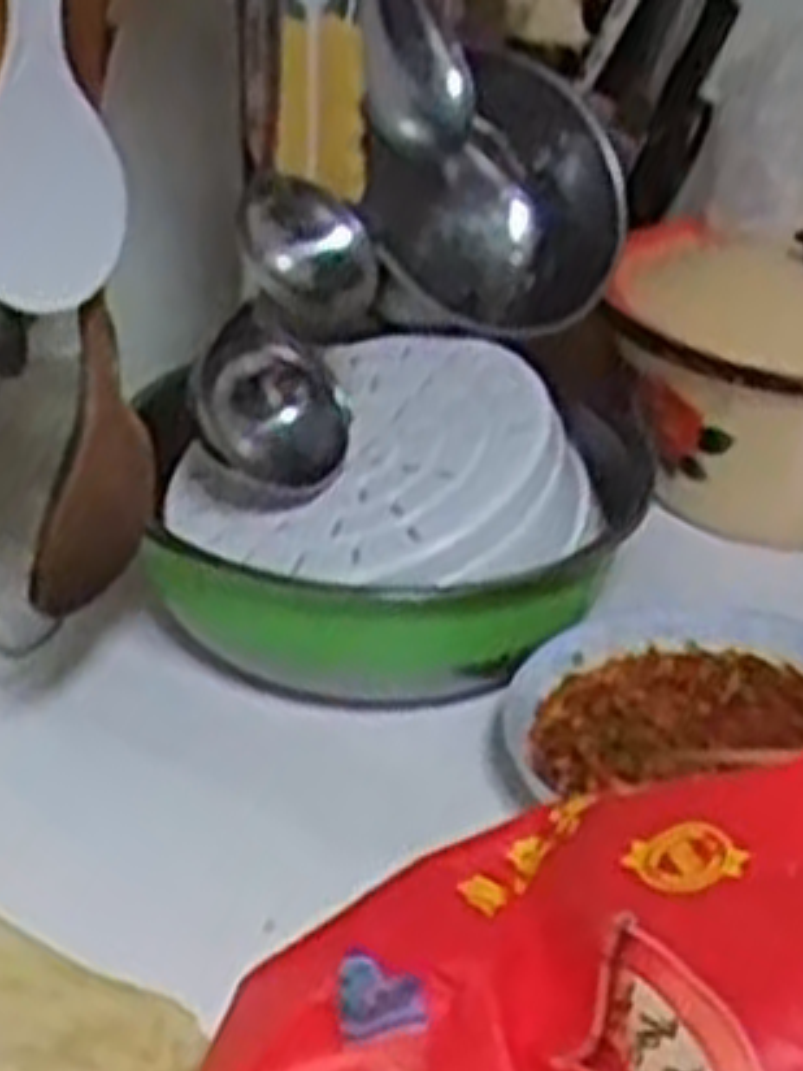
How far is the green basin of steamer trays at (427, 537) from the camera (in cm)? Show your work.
Endpoints: (157, 512), (646, 512)
Actual span ≈ 24.8 cm
Apparent span = 646 - 157 = 489 px
Focal length ≈ 1890 px
Depth = focal length * actual span / apparent span = 1890 * 24.8 / 489 = 95.9 cm
